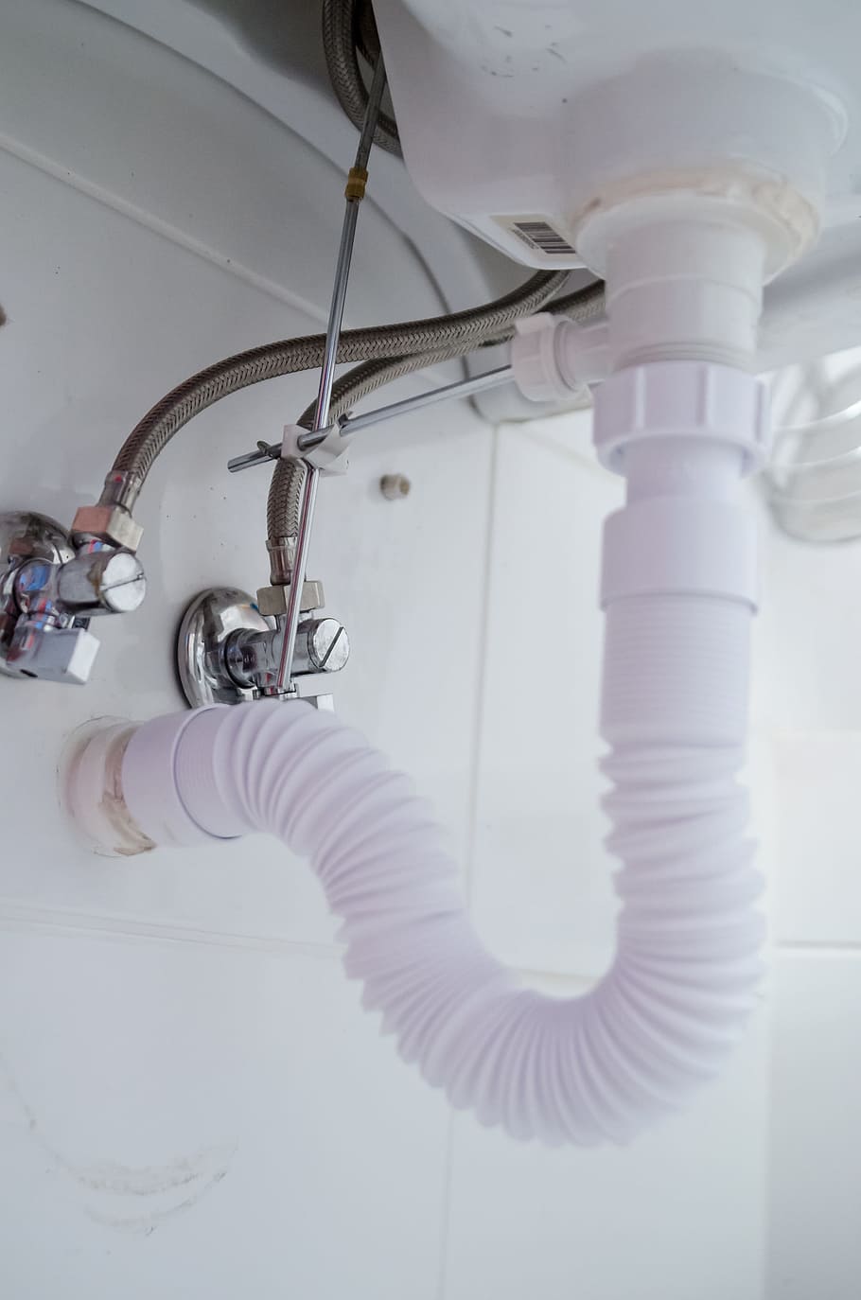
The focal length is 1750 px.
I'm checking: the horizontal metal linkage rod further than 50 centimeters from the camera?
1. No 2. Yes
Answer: 2
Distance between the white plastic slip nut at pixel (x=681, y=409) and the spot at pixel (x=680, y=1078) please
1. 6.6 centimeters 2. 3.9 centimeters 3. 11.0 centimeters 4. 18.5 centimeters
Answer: 4
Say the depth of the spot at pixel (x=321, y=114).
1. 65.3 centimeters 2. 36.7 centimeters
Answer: 1
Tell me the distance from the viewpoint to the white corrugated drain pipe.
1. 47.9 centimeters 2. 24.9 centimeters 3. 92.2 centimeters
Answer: 1
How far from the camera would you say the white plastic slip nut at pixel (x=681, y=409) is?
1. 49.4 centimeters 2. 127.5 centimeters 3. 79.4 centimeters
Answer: 1
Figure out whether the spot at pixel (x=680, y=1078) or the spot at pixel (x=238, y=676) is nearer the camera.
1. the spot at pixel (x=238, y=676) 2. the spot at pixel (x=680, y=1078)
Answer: 2
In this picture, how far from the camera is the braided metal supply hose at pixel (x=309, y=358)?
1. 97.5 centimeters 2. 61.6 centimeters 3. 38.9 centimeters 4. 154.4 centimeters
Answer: 2
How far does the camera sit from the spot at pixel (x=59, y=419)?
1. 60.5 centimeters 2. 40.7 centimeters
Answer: 1
